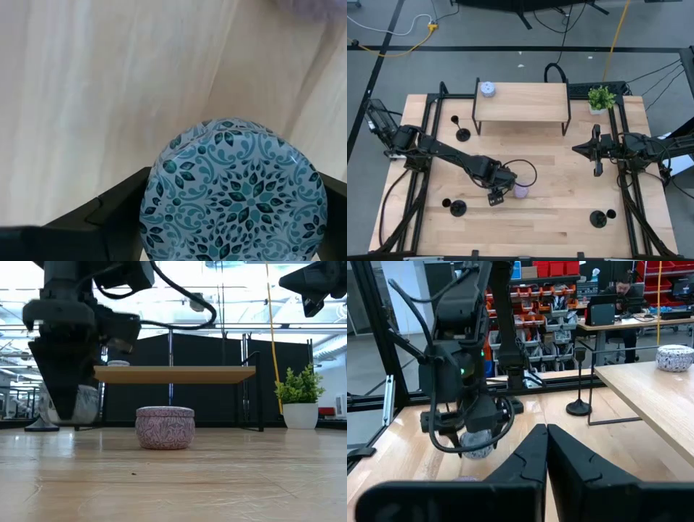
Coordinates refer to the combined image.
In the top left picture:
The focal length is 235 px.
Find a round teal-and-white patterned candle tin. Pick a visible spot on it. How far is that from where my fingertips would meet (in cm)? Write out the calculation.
Where the fingertips would meet: at (220, 173), depth ~ 11.0 cm
Round teal-and-white patterned candle tin: at (232, 190), depth ~ 7.3 cm
Ahead = object depth - fingertip depth = 7.3 - 11.0 = -3.7 cm
Right of the fingertips ~ 0.1 cm
Down from the fingertips ~ -0.1 cm
Straight-line distance = sqrt(ahead**2 + right**2 + down**2) = sqrt((-3.7)**2 + 0.1**2 + (-0.1)**2) = 3.7 cm
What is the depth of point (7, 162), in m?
0.133
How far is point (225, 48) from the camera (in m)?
0.121
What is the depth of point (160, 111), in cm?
12.9
